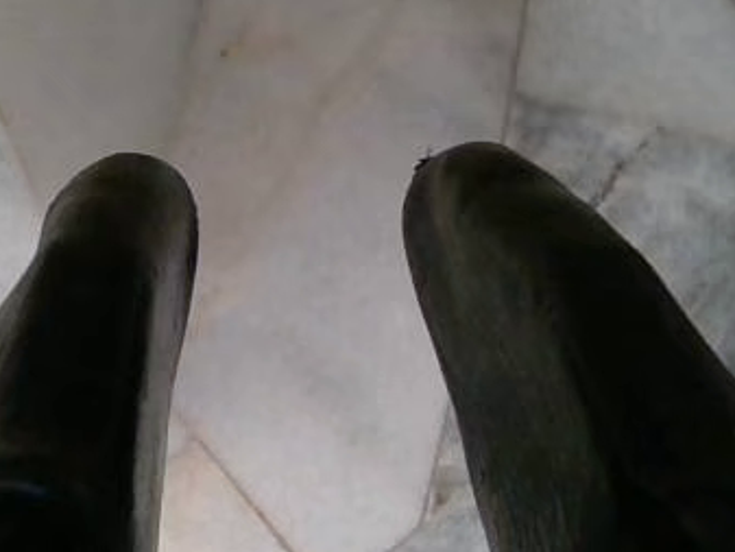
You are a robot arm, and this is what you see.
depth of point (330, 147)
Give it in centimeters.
65.6 centimeters, roughly.

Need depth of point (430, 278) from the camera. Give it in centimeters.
Around 9.6 centimeters.

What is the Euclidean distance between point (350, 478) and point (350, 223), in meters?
~0.191 meters

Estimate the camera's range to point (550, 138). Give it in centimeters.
I'd estimate 71.0 centimeters.

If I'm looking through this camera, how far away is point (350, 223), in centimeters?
Its depth is about 66.1 centimeters.

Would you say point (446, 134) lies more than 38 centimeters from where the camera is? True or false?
true

